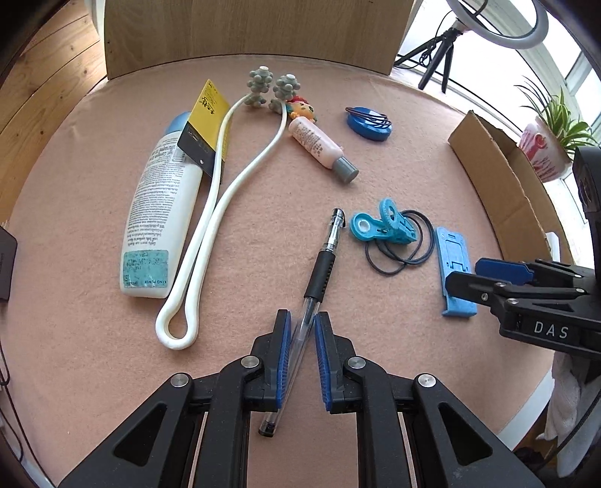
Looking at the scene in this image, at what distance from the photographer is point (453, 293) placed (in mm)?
143

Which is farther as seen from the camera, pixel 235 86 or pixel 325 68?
pixel 325 68

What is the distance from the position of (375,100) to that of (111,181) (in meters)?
0.325

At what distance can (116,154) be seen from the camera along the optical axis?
150mm

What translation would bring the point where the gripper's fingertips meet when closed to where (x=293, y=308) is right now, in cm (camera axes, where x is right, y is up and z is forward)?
(-0.4, 0.4, 0.1)

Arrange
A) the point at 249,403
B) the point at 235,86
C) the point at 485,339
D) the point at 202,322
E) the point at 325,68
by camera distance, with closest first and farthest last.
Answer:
1. the point at 249,403
2. the point at 202,322
3. the point at 485,339
4. the point at 235,86
5. the point at 325,68

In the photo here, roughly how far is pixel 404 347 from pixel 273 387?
0.102 metres

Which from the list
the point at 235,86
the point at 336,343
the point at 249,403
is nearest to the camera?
the point at 249,403

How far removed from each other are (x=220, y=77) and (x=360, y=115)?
191mm

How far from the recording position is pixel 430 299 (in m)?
0.150

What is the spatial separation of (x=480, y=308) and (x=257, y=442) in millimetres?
201

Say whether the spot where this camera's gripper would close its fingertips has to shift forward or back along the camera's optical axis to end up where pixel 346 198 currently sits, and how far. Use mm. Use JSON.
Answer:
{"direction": "forward", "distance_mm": 40}

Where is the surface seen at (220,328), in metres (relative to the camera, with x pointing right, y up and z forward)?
(-0.045, -0.040, 0.118)

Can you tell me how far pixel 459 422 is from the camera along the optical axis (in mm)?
45

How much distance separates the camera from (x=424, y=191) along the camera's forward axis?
195mm

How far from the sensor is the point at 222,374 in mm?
69

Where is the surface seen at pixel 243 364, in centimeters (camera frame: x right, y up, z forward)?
(-2.1, -4.0, 7.6)

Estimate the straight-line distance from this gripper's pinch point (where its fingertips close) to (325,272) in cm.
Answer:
2.9

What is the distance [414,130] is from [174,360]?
0.341 metres

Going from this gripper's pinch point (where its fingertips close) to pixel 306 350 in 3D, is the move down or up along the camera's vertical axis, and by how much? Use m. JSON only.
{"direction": "down", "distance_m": 0.019}

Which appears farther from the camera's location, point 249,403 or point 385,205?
point 385,205

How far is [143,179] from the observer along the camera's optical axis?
4.64 inches

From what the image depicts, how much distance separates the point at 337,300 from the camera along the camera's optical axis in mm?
138

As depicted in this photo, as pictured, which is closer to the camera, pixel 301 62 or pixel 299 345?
pixel 299 345

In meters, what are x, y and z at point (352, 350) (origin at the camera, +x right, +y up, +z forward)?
(0.022, -0.040, 0.091)

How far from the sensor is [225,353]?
0.114 metres

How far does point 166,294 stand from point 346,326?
0.341 ft
